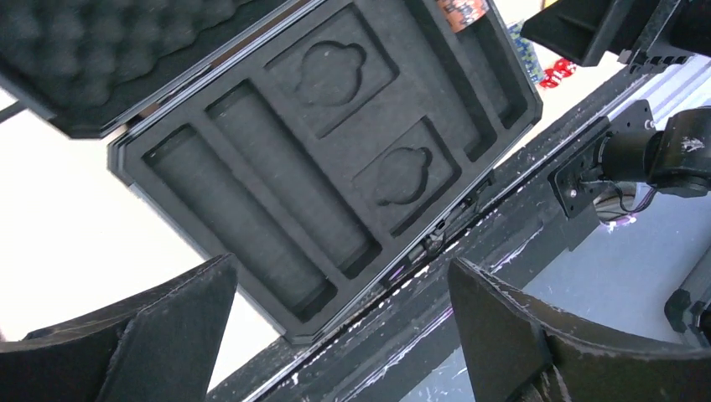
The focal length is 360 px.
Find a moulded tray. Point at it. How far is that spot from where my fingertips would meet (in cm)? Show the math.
Where the fingertips would meet: at (342, 262), depth: about 14.8 cm
Moulded tray: at (304, 167), depth: about 28.9 cm
Ahead = object depth - fingertip depth = 28.9 - 14.8 = 14.1 cm
Right of the fingertips: about -3.7 cm
Down from the fingertips: about -5.3 cm
Straight-line distance = sqrt(ahead^2 + right^2 + down^2) = sqrt(14.1^2 + (-3.7)^2 + (-5.3)^2) = 15.5 cm
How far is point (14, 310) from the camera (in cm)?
26.1
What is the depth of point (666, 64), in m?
0.272
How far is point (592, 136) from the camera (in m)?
0.469
